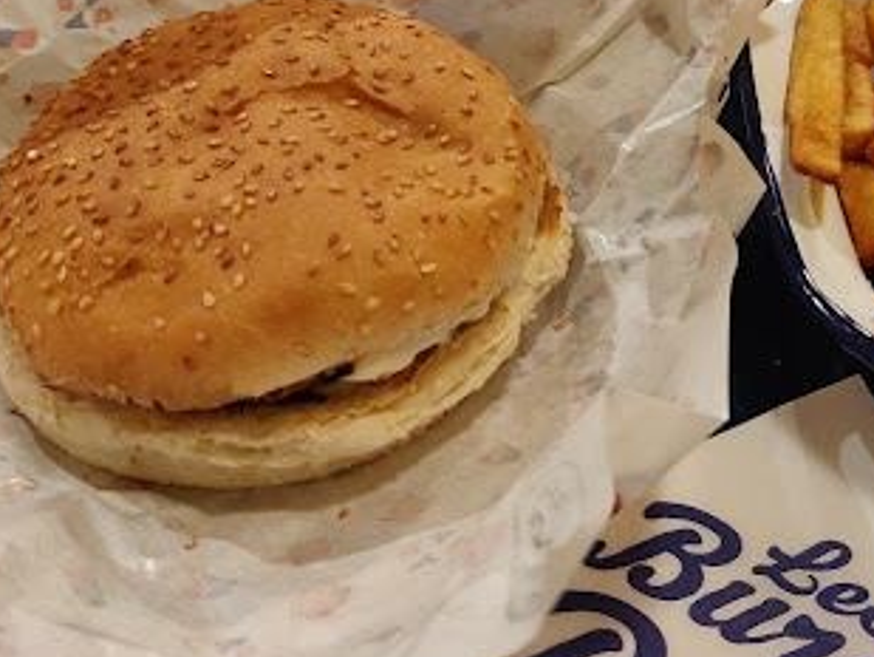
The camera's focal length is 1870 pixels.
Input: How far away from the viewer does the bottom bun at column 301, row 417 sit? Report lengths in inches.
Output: The bottom bun at column 301, row 417 has a depth from the camera of 15.1 in.
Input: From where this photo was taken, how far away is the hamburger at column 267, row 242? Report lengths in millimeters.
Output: In this image, the depth of the hamburger at column 267, row 242 is roughly 383 mm.
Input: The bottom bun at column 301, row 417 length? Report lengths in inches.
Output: From one end to the other, the bottom bun at column 301, row 417 is roughly 4.3 in.
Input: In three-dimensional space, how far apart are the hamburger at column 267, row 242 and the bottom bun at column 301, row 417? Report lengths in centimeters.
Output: Going straight from the hamburger at column 267, row 242 to the bottom bun at column 301, row 417 covers 3.7 cm.
